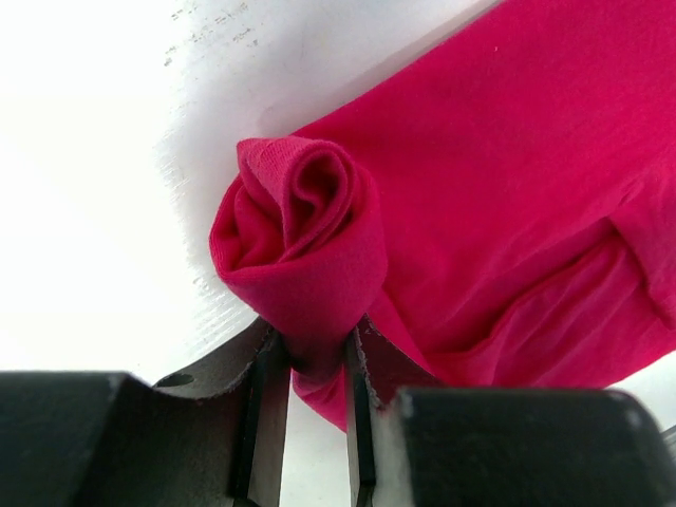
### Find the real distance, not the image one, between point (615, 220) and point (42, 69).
208 millimeters

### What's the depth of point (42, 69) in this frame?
102 millimeters

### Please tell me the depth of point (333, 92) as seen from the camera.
124 millimeters

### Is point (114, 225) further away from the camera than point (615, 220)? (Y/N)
N

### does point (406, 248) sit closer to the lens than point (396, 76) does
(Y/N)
N

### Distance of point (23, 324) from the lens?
136 millimeters

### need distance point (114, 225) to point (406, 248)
98 millimeters

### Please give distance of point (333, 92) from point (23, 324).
126 millimeters

